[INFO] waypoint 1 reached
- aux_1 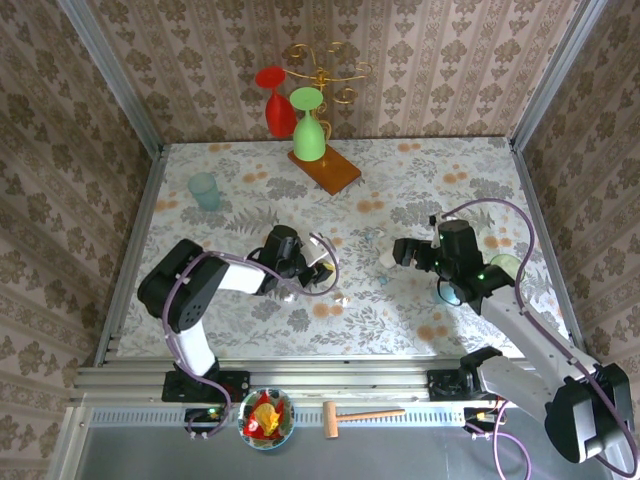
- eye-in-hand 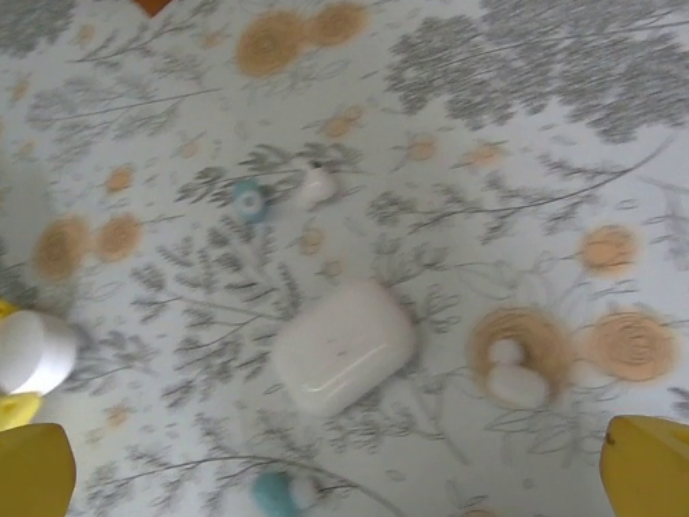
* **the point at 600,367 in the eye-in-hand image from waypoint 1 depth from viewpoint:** 0.20 m
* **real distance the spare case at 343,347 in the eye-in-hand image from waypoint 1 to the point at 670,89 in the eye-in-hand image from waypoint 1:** 0.18 m
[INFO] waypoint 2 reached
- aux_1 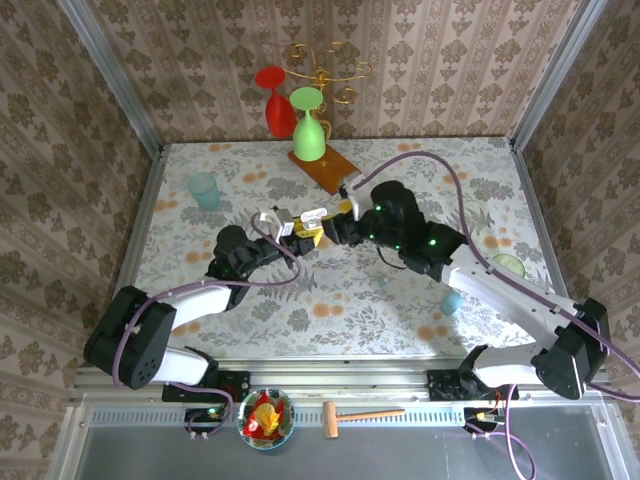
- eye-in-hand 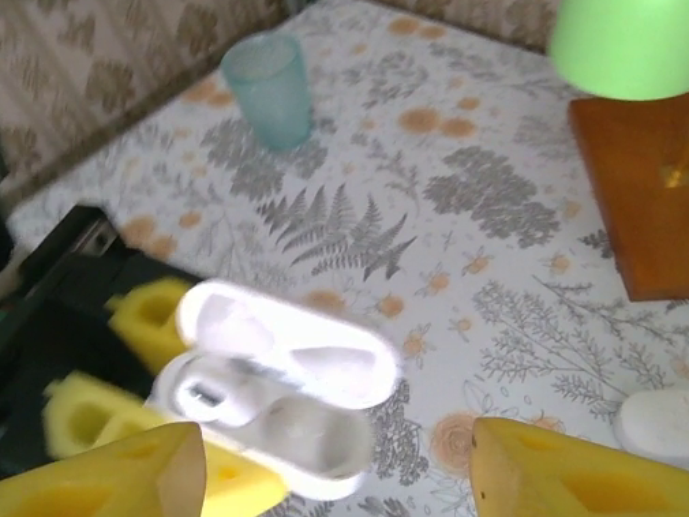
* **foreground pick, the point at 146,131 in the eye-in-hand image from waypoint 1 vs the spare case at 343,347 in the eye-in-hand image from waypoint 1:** The spare case at 343,347 in the eye-in-hand image from waypoint 1
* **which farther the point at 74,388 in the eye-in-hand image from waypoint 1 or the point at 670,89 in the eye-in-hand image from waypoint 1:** The point at 74,388 in the eye-in-hand image from waypoint 1
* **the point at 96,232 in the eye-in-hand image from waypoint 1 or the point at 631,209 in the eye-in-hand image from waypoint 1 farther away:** The point at 96,232 in the eye-in-hand image from waypoint 1
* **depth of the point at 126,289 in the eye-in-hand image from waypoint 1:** 0.29 m
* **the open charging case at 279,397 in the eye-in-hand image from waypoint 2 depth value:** 0.14 m
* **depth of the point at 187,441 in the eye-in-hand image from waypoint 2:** 0.08 m
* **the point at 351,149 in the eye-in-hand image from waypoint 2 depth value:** 0.54 m
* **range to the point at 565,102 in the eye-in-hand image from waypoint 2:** 0.53 m
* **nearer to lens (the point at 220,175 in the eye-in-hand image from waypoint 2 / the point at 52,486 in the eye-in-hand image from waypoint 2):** The point at 52,486 in the eye-in-hand image from waypoint 2
